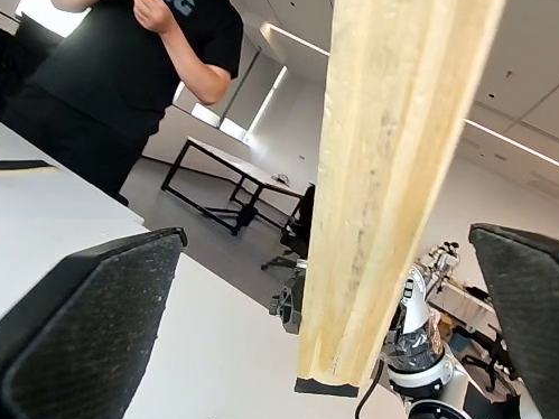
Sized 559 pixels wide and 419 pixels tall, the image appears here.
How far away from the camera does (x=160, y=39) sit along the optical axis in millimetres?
1069

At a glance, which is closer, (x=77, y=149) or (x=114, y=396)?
(x=114, y=396)

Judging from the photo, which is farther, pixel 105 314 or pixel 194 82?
pixel 194 82

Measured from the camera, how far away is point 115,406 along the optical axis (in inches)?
2.81

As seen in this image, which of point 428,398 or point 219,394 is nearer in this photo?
point 428,398

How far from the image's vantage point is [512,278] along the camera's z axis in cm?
7.3

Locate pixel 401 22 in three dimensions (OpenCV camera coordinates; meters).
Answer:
(0.028, -0.043, 0.076)

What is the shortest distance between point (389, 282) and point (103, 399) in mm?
91

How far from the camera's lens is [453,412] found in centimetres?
32.1

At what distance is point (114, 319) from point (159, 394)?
40.0 cm

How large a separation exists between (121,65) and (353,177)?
3.732ft

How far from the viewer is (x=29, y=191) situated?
2.419 feet

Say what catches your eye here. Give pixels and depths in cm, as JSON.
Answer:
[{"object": "held leg", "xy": [396, 146], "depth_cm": 8.8}]

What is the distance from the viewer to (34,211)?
66.8 centimetres

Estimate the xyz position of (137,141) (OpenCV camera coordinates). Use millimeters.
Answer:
(-439, -211, 1125)

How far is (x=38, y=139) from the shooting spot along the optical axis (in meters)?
1.062

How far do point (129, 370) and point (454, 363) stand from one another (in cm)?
38.4

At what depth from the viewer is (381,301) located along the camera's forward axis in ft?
0.418
